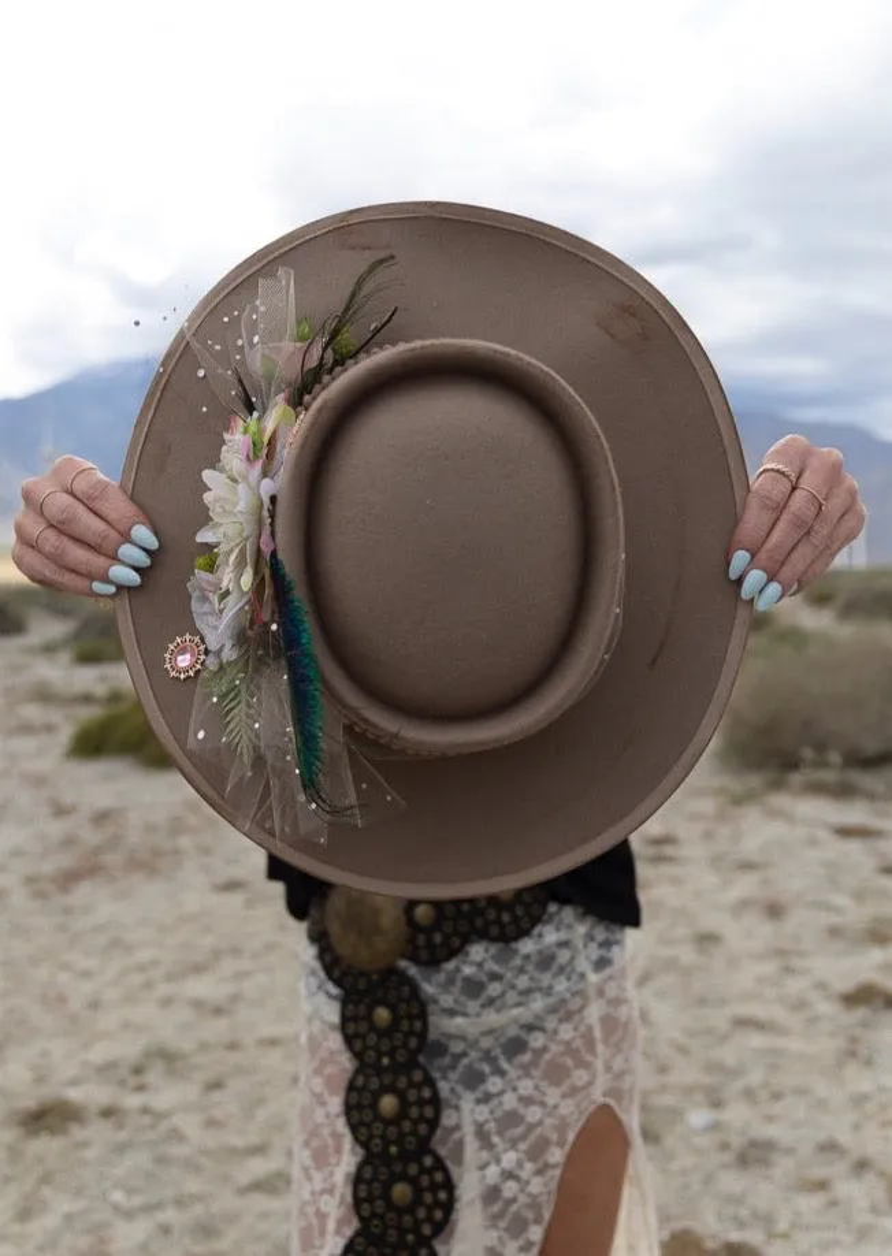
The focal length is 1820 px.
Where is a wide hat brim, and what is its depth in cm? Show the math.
Location: (660, 509)
Endpoints: (441, 208), (539, 881)
Apparent span = √((539 − 441)² + (881 − 208)²) = 680 px
Real span ≈ 41.7 cm
Distance from the camera = focal length × real span ÷ apparent span = 1820 × 41.7 ÷ 680 = 111.6 cm
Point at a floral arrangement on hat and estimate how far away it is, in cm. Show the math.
Location: (249, 560)
Endpoints: (278, 827), (282, 268)
Apparent span = √((282 − 278)² + (827 − 268)²) = 559 px
Real span ≈ 33.0 cm
Distance from the camera = focal length × real span ÷ apparent span = 1820 × 33.0 ÷ 559 = 107.4 cm
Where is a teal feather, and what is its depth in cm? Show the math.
Location: (305, 694)
Endpoints: (275, 554), (330, 820)
Apparent span = √((330 − 275)² + (820 − 554)²) = 272 px
Real span ≈ 15.6 cm
Distance from the camera = focal length × real span ÷ apparent span = 1820 × 15.6 ÷ 272 = 104.4 cm
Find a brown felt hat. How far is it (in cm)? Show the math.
Location: (464, 547)
Endpoints: (442, 208), (486, 892)
Apparent span = √((486 − 442)² + (892 − 208)²) = 685 px
Real span ≈ 41.7 cm
Distance from the camera = focal length × real span ÷ apparent span = 1820 × 41.7 ÷ 685 = 110.8 cm
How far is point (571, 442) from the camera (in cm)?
103.1
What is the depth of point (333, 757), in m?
1.083
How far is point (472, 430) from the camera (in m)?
1.017
